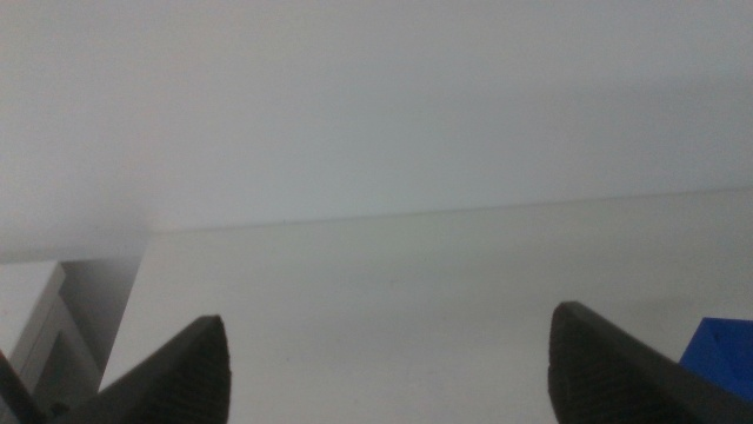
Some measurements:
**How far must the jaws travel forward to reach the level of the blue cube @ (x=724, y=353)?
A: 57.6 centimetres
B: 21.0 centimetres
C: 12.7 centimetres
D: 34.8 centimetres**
B: 21.0 centimetres

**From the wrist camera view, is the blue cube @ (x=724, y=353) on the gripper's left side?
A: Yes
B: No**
B: No

